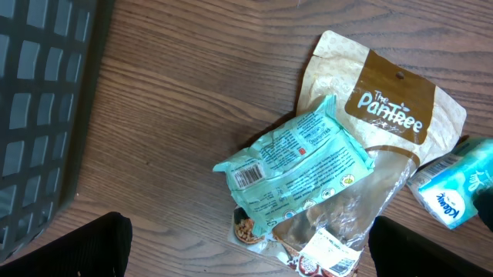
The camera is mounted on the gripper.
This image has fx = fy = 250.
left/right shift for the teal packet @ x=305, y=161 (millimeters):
right 50
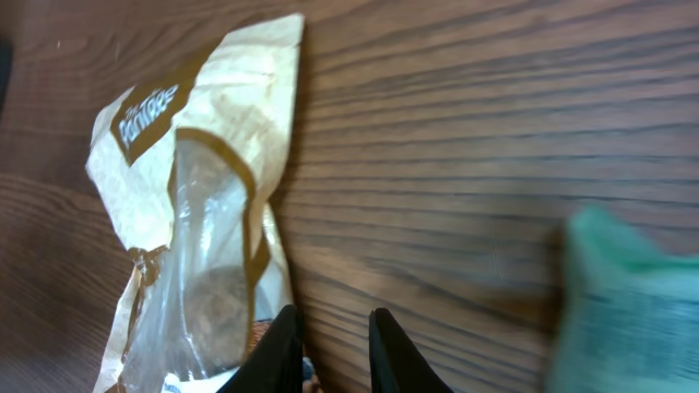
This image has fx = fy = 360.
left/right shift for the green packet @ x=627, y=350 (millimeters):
right 67
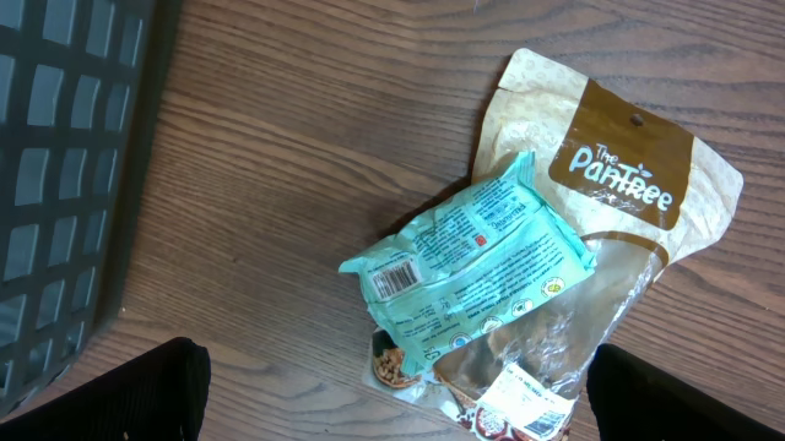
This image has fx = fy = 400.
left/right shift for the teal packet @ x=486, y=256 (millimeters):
right 50
